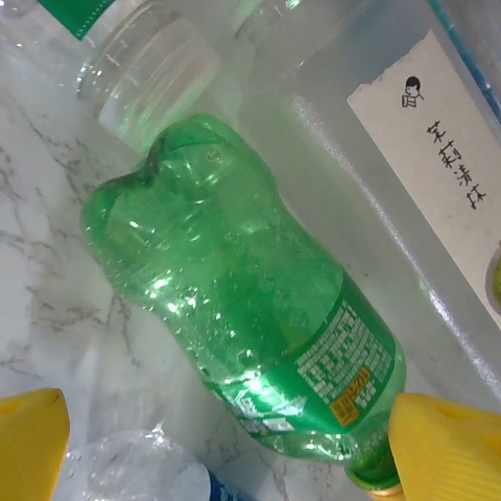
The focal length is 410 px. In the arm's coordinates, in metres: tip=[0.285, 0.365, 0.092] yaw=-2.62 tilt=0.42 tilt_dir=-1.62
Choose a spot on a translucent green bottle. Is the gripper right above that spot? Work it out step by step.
Translucent green bottle: pixel (238, 313)
Where the gripper would land: (205, 365)
Gap right in the image ≈ 0.009 m
Gap up in the image ≈ 0.018 m
Image right, in the arm's axes = (cos(yaw), sin(yaw)) = (cos(-2.62), sin(-2.62)) = (-0.867, -0.498)
Image up, in the arm's axes = (-sin(yaw), cos(yaw)) = (0.498, -0.867)
Move = gap right * image right + gap up * image up = 0.009 * (-0.867, -0.498) + 0.018 * (0.498, -0.867) = (0.001, -0.020) m
New position = tip + move = (0.285, 0.365) + (0.001, -0.020) = (0.286, 0.345) m
Length of the move = sqrt(0.001^2 + (-0.020)^2) = 0.02002 m
Lined up (within 0.02 m)? 0.02002 >= 0.02, so no
